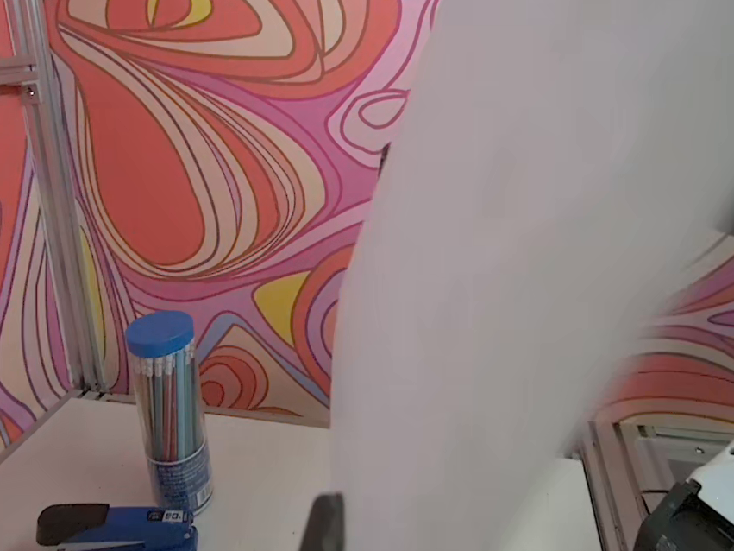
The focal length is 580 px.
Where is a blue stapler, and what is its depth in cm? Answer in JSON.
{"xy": [96, 537], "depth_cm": 57.5}
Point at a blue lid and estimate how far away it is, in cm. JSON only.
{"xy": [159, 332], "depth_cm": 59.6}
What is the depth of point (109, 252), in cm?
87.3
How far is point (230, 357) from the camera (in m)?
0.866
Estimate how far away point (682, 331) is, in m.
0.689
